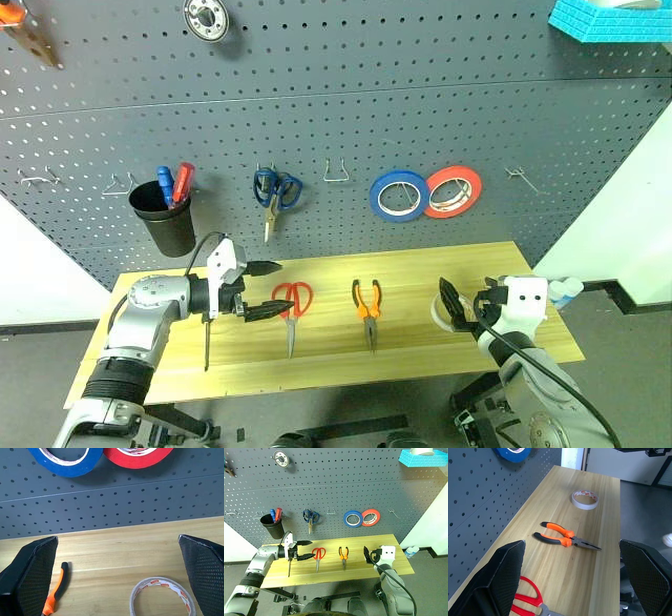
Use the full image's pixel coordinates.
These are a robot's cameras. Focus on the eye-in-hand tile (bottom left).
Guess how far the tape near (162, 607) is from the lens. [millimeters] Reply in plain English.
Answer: The range from the camera to the tape near (162, 607) is 270 mm.
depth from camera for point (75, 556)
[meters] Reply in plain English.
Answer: From the viewpoint of this photo, point (75, 556) is 0.35 m away.
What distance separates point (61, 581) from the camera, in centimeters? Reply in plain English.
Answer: The range from the camera to point (61, 581) is 30 cm.
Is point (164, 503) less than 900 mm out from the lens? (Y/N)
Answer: Y
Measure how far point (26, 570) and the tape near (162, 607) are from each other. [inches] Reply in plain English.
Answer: distance from point (26, 570) to the tape near (162, 607) is roughly 10 in
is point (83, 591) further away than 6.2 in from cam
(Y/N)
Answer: Y
